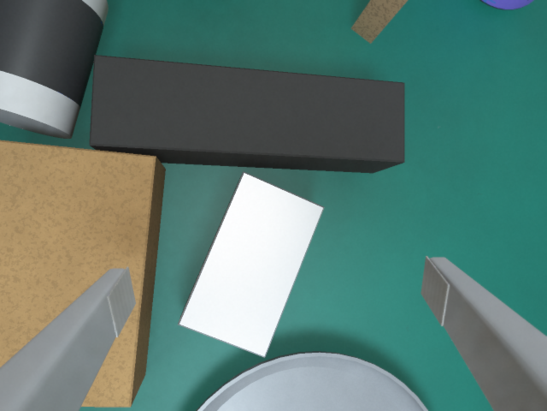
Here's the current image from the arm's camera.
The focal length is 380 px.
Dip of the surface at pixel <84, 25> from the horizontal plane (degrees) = 64
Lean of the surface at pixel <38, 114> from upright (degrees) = 47
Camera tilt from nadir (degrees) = 10
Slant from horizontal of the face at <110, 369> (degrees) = 0
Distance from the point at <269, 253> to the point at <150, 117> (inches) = 3.3
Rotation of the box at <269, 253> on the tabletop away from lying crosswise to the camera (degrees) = 67
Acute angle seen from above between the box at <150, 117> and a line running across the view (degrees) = 1
